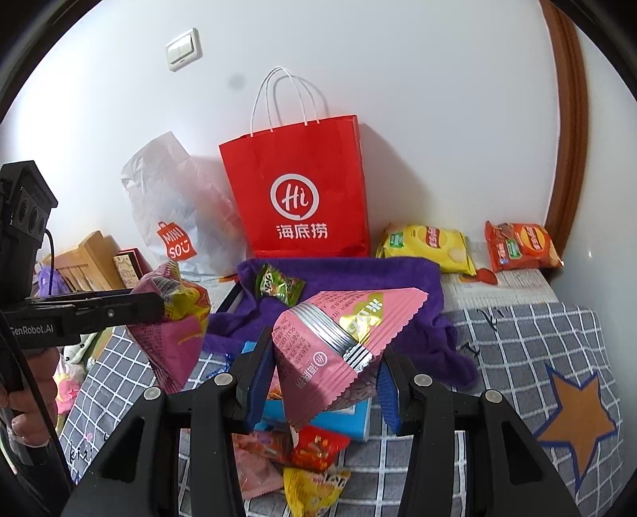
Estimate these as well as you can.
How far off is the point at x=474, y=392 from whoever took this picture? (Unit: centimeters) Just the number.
22.2

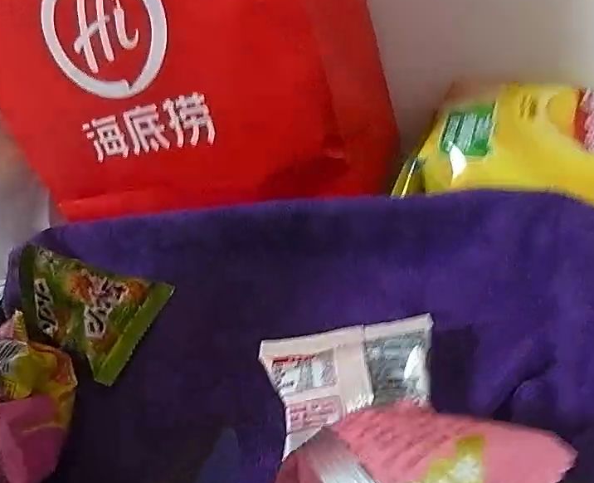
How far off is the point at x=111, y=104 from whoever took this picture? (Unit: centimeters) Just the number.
26.9

